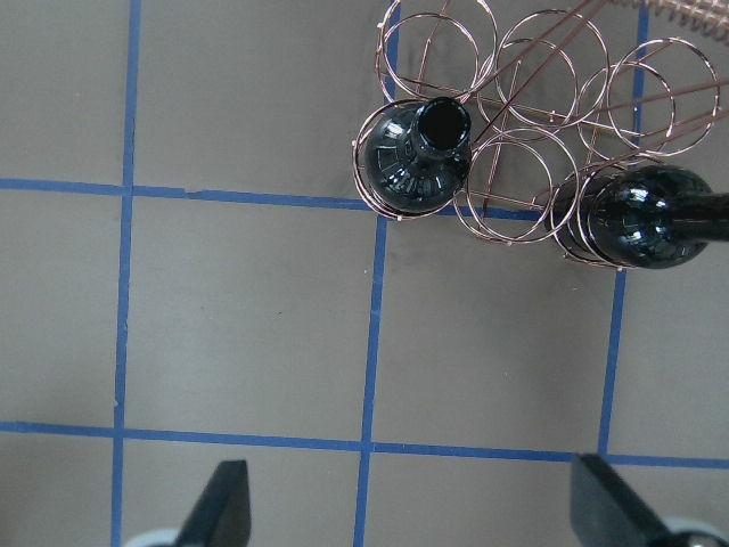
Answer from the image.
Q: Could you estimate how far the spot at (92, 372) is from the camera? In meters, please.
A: 0.516 meters
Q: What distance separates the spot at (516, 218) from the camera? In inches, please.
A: 20.2 inches
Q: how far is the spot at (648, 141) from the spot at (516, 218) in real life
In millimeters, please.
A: 147 millimeters
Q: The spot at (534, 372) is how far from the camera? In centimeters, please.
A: 52.4 centimeters
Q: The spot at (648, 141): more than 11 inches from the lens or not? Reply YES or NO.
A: YES
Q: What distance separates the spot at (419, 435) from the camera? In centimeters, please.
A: 52.8 centimeters
